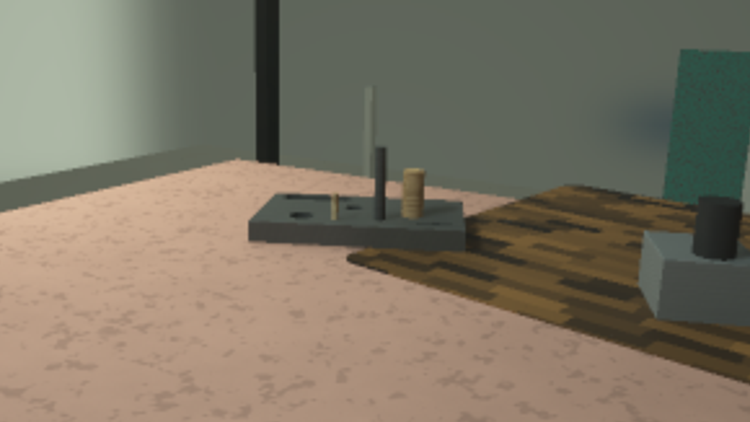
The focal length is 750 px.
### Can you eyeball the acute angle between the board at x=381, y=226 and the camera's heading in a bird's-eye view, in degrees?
86

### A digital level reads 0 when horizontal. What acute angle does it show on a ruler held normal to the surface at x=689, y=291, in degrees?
0

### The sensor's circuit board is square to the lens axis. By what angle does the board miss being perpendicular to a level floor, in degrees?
14

